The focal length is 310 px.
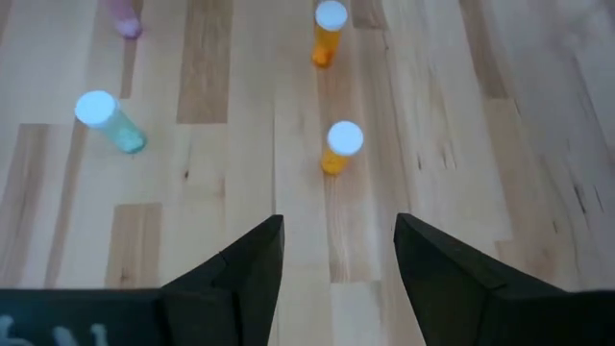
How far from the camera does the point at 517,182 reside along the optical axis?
11.98 inches

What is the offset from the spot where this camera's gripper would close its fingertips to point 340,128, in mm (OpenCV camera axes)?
(10, -53, 124)

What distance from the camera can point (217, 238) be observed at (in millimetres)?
259

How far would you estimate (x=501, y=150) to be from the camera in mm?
313

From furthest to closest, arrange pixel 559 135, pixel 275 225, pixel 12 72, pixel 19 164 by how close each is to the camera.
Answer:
1. pixel 559 135
2. pixel 12 72
3. pixel 19 164
4. pixel 275 225

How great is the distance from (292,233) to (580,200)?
0.29 meters

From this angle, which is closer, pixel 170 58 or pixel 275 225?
pixel 275 225

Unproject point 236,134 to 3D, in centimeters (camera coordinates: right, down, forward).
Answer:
(-7.0, -3.8, 28.8)

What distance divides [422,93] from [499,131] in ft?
0.29

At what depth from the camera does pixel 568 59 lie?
1.178 feet

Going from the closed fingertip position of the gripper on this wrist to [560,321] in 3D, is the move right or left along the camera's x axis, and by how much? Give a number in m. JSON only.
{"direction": "right", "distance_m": 0.024}

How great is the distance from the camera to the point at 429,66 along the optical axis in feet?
1.10

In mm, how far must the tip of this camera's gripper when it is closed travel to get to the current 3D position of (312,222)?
164

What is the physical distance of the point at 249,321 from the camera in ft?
0.22

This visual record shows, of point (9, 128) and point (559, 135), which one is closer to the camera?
point (9, 128)

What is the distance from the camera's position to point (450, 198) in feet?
0.96

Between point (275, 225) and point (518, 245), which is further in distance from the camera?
point (518, 245)

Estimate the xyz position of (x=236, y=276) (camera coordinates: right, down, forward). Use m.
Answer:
(-0.016, 0.021, 0.063)

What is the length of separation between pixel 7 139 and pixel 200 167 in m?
0.16

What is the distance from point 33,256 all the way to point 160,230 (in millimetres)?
96

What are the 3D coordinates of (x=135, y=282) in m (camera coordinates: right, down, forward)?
(-0.140, 0.084, 0.243)

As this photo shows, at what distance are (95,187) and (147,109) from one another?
0.08m

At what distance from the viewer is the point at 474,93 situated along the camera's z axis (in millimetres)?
330

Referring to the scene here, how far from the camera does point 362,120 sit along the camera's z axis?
306 mm

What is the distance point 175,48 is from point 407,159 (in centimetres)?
25.4

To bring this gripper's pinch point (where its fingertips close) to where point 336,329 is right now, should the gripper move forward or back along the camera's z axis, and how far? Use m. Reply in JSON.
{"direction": "forward", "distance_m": 0.139}

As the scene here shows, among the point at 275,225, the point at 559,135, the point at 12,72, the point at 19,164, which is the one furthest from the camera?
the point at 559,135
